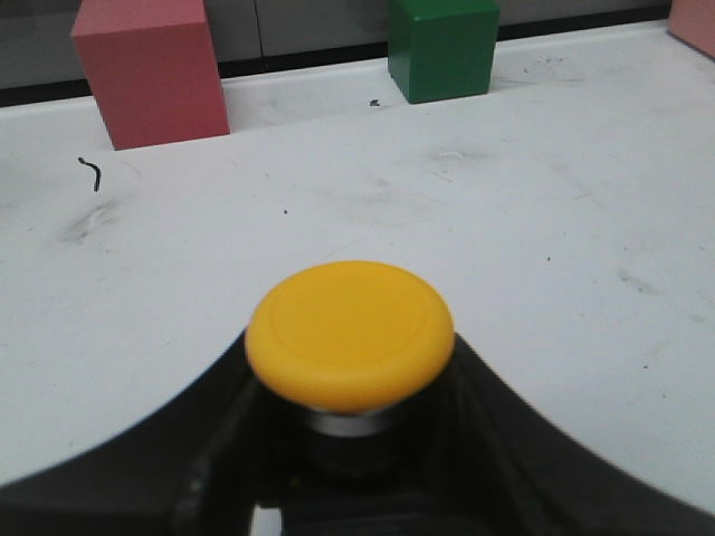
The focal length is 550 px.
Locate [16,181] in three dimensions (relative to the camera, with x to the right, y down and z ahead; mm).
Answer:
(-166, -30, 268)

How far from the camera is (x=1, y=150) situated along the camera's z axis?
0.289m

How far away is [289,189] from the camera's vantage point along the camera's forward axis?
0.846 feet

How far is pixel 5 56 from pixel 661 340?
36.1 centimetres

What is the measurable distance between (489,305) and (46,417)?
0.151m

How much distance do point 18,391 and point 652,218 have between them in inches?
9.83

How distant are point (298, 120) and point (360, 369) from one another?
23.6 centimetres

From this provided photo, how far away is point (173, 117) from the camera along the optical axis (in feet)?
0.926

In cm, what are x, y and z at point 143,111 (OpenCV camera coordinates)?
(-10.8, -6.6, 27.6)

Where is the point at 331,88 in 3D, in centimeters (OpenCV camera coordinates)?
(-1.6, -9.4, 33.2)

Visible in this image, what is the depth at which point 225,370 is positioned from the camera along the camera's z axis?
0.321 ft

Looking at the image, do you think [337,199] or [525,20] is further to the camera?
[525,20]

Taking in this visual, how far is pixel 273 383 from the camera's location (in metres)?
0.093

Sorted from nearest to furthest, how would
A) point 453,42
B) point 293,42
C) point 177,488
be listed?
point 177,488
point 453,42
point 293,42

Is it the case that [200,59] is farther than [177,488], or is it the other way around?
[200,59]

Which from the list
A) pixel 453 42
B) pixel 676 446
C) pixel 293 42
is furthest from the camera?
pixel 293 42

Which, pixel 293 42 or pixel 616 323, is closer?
pixel 616 323

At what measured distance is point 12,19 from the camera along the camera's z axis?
303 millimetres

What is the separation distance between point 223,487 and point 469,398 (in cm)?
4.1

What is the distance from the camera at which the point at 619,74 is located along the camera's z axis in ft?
1.109

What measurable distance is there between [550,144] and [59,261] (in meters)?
0.234

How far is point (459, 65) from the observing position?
0.305 metres

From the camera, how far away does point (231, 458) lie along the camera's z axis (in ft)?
0.264
